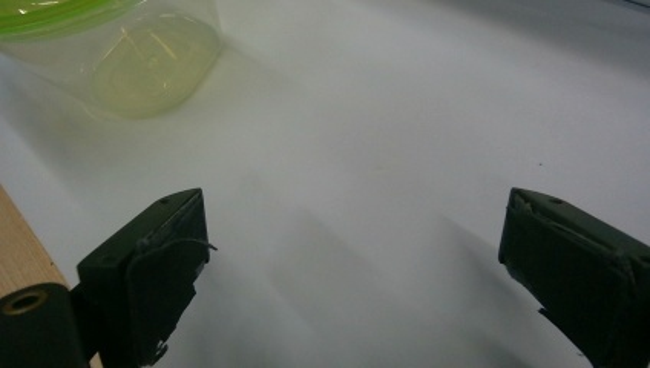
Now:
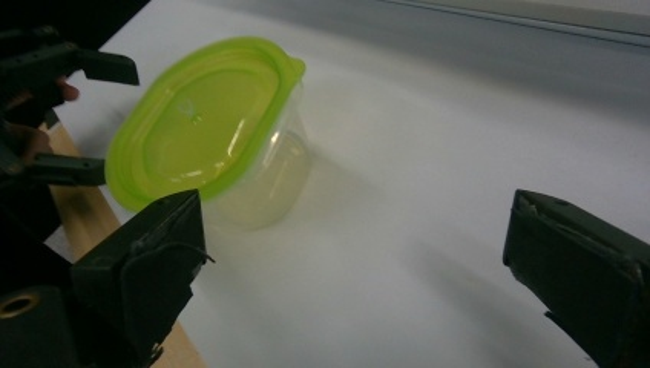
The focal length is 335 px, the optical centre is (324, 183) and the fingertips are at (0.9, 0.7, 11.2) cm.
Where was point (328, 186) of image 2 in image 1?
[238, 78]
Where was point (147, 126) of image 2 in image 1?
out of view
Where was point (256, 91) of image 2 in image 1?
out of view
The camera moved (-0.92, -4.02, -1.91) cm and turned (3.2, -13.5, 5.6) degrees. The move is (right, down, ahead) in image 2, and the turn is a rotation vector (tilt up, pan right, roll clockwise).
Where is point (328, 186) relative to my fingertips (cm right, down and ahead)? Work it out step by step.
In image 1: (238, 78)
Lens distortion: small
Corrected for the turn = (238, 78) rotated by (-3.2, 13.5, -5.6) degrees = (311, 106)
Parallax in y = 106 - 186 = -80 px
Pixels from centre = 106 - 183 = -77 px
Depth = (focal length * move down - pixels from centre * move ahead) / parallax = (335 * (-4.02) - (-77) * (-1.91)) / (-80) = (-1346.7 - 147.07) / (-80) = -1493.77 / (-80) = 18.7 cm
Right of the camera = (x - centre x) * depth / focal length = (328 - 324) * 18.7 / 335 = 0.2 cm
Down from the camera = (y - centre y) * depth / focal length = (186 - 183) * 18.7 / 335 = 0.2 cm
Offset = (right, down, depth) - fingertips = (0.2, 0.2, 18.7) - (0.9, 0.7, 11.2) = (-0.7, -0.5, 7.5) cm
If I closed now, would that point be between the fingertips? no
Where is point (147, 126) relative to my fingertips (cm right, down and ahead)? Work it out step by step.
In image 1: out of view, so can't triangulate
Depth ~ 17.8 cm
Right of the camera = (x - centre x) * depth / focal length = (147 - 324) * 17.8 / 335 = -9.4 cm
Down from the camera = (y - centre y) * depth / focal length = (126 - 183) * 17.8 / 335 = -3.0 cm
Offset = (right, down, depth) - fingertips = (-9.4, -3.0, 17.8) - (0.9, 0.7, 11.2) = (-10.3, -3.7, 6.6) cm
If I closed now, would that point be between the fingertips? no
